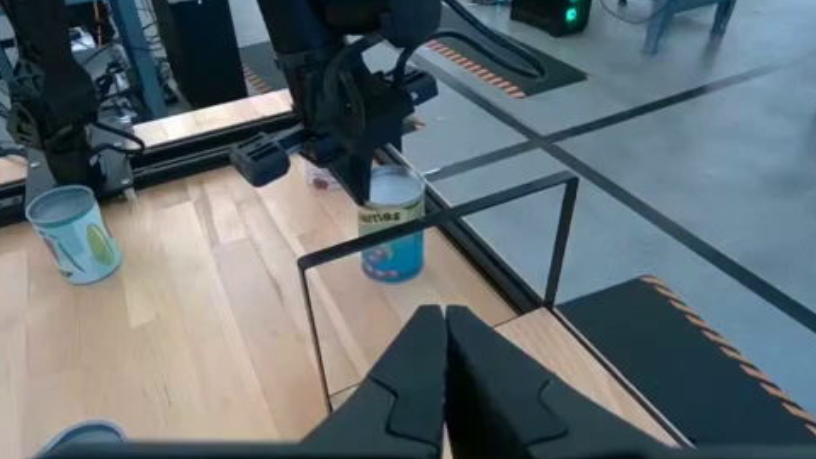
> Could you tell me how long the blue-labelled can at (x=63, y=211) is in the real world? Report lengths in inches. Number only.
4.0
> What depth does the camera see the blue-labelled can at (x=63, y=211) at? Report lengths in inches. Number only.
22.3
